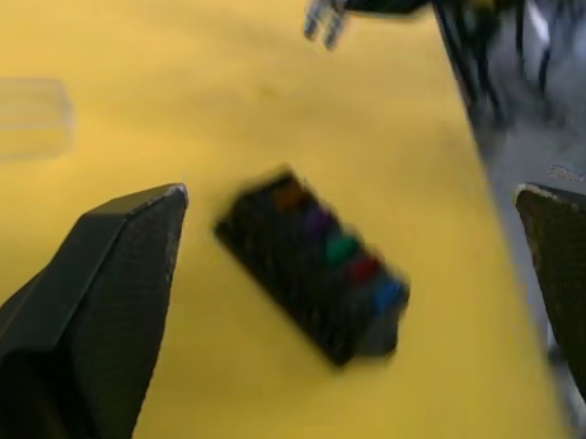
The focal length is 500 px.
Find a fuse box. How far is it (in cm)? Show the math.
Location: (314, 264)
Endpoints: (240, 193), (394, 348)
Span in the image = sqrt((394 - 240)**2 + (348 - 193)**2) = 218 px
True span ~ 10.6 cm
Depth = focal length * true span / span in the image = 500 * 10.6 / 218 = 24.3 cm
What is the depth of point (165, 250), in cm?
8.9
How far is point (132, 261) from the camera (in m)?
0.073
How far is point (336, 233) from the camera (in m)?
0.248
